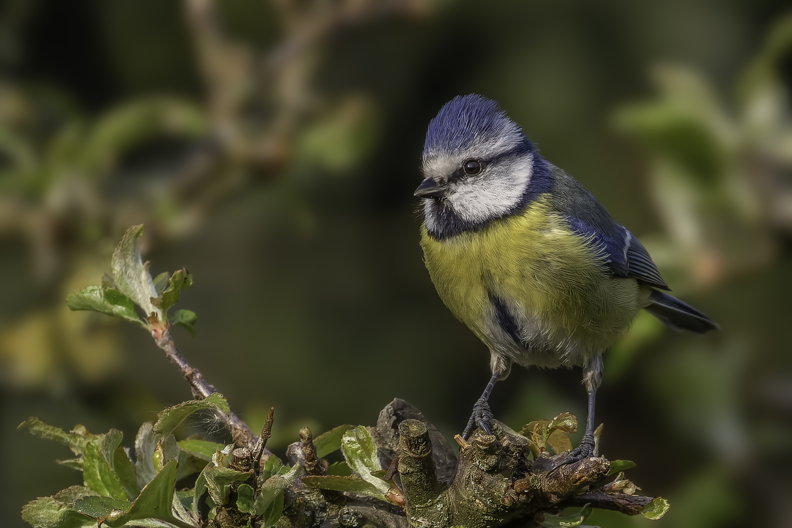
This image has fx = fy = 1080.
How much extra distance from the camera does pixel (350, 367) have compared with the bird at pixel (531, 255)?
[a] 8.5 centimeters [b] 3.9 centimeters [c] 18.4 centimeters
[a] 8.5 centimeters
camera to pixel (625, 407) distance pls
[a] 31.3 centimeters [b] 65.2 centimeters
[a] 31.3 centimeters
How far from the camera would you say pixel (501, 73) is?
[a] 11.2 centimeters [b] 16.0 centimeters [c] 33.0 centimeters [d] 23.0 centimeters
[c] 33.0 centimeters
Can you estimate how far pixel (501, 73) is from the bird at pixel (531, 255)?
[a] 24.2 centimeters [b] 5.0 centimeters [c] 11.0 centimeters [d] 2.3 centimeters
[c] 11.0 centimeters
